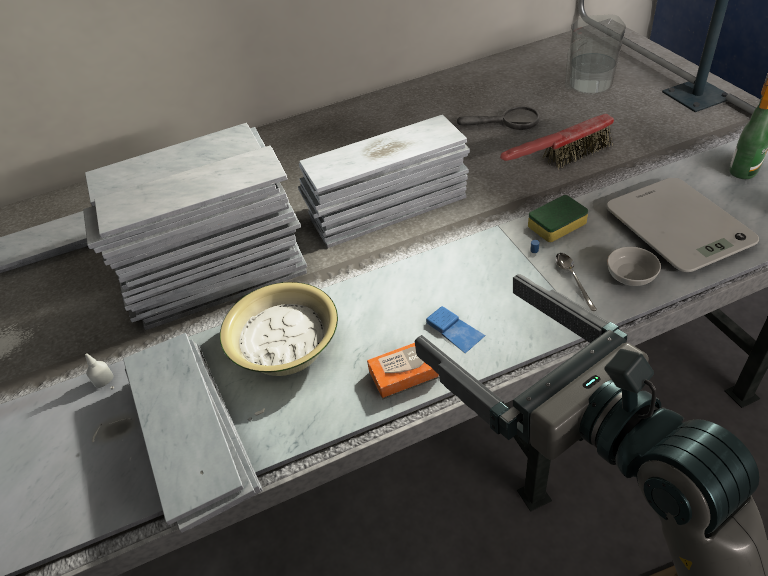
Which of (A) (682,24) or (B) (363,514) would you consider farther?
(A) (682,24)

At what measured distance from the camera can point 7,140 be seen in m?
1.408

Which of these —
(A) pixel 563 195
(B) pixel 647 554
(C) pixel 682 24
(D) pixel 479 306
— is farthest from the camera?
(C) pixel 682 24

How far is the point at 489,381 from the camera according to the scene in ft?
3.272

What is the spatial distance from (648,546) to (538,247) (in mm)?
858

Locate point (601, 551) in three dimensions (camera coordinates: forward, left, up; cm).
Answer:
(154.5, -51.8, -62.8)

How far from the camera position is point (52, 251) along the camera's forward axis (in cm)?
131.4

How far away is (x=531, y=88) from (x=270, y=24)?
2.116 feet

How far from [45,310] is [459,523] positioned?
1.073 metres

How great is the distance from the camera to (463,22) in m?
1.674

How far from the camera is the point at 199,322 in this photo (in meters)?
1.147

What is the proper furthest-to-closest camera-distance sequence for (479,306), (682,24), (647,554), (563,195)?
(682,24)
(647,554)
(563,195)
(479,306)

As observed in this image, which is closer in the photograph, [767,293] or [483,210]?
[483,210]

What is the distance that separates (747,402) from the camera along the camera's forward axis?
178.1 centimetres

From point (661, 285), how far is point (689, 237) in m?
0.120

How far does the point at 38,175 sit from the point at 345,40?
2.568 ft

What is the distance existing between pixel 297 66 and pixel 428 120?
0.458 m

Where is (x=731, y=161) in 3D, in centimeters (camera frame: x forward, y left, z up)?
(126.8, -68.0, 24.7)

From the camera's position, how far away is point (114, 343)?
113.6cm

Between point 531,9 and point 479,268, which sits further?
point 531,9

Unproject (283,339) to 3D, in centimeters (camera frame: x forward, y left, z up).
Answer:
(105.6, 16.4, -8.4)

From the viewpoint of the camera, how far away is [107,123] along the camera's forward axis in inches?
57.93

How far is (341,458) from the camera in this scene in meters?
0.931
